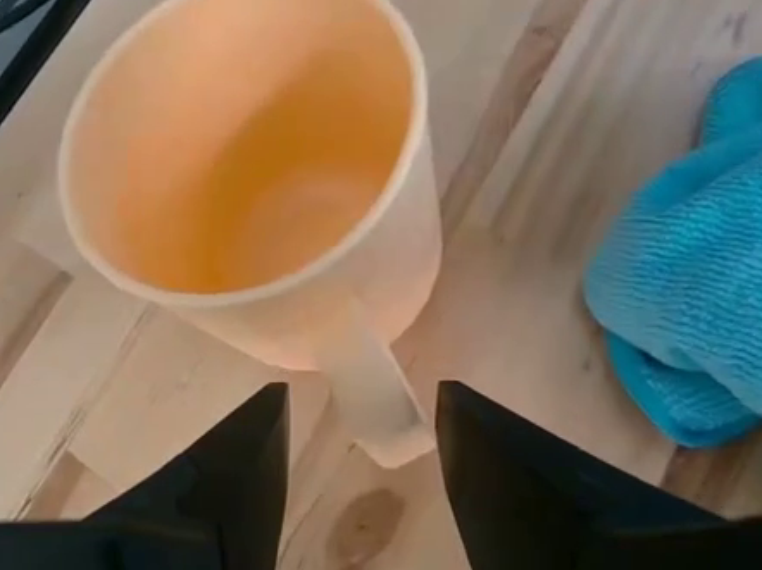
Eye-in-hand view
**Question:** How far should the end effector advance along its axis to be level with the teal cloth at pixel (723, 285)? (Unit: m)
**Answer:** 0.028m or so.

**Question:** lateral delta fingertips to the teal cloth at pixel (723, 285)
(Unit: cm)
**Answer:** 8.5cm to the right.

